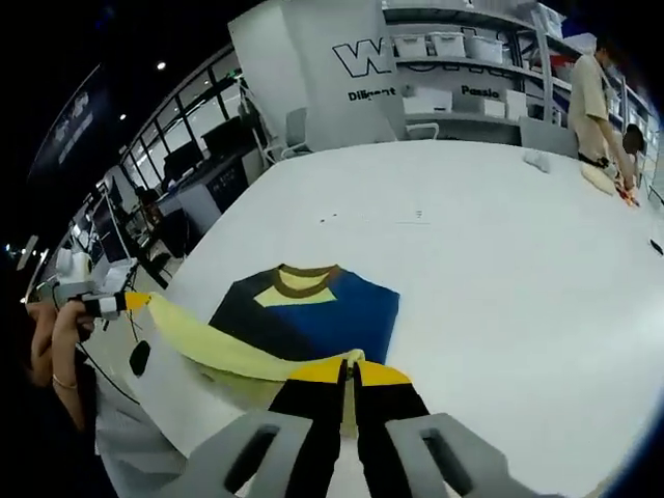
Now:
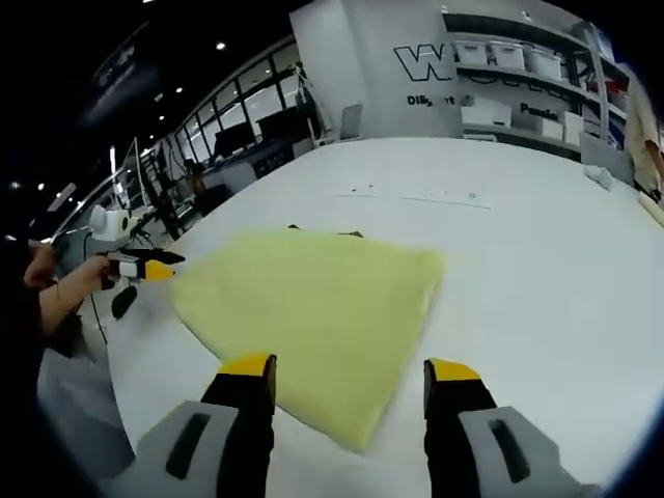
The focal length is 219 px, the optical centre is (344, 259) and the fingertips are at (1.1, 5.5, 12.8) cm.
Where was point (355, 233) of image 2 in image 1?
[335, 267]
